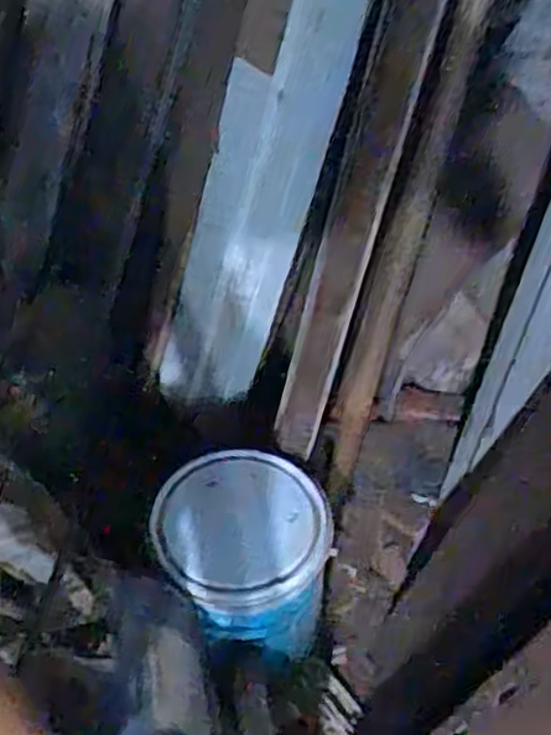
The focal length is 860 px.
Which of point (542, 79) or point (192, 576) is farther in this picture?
point (542, 79)

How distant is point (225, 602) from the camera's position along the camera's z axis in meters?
0.802

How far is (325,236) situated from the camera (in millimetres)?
953

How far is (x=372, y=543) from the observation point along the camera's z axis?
1066 millimetres

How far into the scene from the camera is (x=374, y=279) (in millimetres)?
1152

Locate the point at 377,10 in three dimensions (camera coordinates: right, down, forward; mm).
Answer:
(85, -299, 743)

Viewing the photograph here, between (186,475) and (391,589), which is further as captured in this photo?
(391,589)

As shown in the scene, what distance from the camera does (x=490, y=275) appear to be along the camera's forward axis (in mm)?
1142

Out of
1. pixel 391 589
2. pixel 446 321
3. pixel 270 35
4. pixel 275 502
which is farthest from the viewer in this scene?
pixel 446 321

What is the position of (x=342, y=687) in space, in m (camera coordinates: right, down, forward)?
(0.073, 0.351, 0.942)

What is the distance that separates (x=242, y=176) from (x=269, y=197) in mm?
39

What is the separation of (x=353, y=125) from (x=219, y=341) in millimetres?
330

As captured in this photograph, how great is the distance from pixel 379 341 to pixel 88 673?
73.4 centimetres

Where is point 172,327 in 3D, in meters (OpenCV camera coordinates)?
(-0.130, -0.050, 1.091)

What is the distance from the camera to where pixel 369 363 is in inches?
47.79

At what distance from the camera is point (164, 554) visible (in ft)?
2.717

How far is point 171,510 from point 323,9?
1.610ft

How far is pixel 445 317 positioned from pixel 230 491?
0.452 metres

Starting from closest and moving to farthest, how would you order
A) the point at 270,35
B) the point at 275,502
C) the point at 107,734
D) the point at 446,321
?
the point at 107,734
the point at 270,35
the point at 275,502
the point at 446,321

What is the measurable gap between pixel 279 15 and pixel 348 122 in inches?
5.00

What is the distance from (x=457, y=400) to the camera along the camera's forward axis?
1.156 metres

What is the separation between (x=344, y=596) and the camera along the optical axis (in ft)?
3.400
